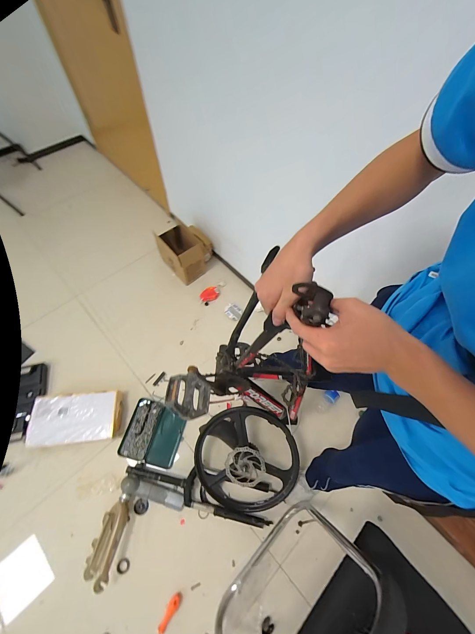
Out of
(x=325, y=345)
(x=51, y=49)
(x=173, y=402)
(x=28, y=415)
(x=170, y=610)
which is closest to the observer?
(x=325, y=345)

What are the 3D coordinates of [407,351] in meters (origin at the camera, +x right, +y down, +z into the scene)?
(0.171, 0.034, 0.251)

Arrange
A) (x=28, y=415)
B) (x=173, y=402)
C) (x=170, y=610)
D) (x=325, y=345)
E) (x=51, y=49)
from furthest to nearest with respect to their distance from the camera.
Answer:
(x=51, y=49) > (x=28, y=415) > (x=170, y=610) > (x=173, y=402) > (x=325, y=345)

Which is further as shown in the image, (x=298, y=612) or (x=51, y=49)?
(x=51, y=49)

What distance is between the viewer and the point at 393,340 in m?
0.257

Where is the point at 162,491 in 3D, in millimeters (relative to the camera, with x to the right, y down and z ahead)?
(-304, 708, 1016)

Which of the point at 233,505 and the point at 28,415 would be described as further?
the point at 28,415

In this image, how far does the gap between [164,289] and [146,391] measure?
566mm

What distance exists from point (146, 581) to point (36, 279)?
1.793m

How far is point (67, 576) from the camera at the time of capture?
0.921m

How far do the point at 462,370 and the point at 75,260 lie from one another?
2.265 metres

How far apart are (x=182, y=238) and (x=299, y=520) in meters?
1.471

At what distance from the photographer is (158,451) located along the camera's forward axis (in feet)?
3.551

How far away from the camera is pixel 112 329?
1313 millimetres

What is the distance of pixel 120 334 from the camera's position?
130.5 cm

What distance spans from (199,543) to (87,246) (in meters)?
2.031

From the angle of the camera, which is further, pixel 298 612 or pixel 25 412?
pixel 25 412

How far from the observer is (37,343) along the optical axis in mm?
1285

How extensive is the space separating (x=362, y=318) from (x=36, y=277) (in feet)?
6.909

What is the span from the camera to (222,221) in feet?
3.553

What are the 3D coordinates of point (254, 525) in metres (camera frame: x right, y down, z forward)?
(0.066, 0.810, 0.974)

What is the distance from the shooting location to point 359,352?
0.263m

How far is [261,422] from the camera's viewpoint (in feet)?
3.734
